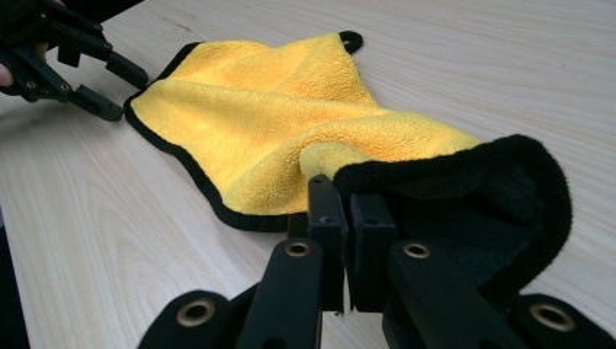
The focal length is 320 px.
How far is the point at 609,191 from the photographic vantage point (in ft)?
0.570

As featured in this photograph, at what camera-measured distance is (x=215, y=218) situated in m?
0.217

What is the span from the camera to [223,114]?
263mm

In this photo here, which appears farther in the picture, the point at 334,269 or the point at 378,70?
the point at 378,70

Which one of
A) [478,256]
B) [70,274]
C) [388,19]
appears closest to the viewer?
[478,256]

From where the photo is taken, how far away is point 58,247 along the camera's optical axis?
23.1cm

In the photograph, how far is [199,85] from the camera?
28.4 centimetres

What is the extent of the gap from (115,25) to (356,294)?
23.03 inches

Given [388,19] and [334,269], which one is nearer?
[334,269]

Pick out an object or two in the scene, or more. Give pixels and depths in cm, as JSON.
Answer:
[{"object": "wooden table", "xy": [109, 240], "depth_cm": 22.5}, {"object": "yellow microfibre cloth", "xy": [291, 124], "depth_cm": 22.6}]

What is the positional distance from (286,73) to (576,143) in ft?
0.702

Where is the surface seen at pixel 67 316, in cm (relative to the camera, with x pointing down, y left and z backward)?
(8.8, 14.9, -19.5)

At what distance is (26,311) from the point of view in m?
0.203

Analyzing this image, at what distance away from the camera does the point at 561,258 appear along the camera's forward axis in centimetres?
15.8

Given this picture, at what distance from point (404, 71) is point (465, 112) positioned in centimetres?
6.8

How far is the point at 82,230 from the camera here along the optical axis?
0.777 feet

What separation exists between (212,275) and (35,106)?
14.10 inches

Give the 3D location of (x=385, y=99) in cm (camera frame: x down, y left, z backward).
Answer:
(-6.0, -6.3, -25.6)
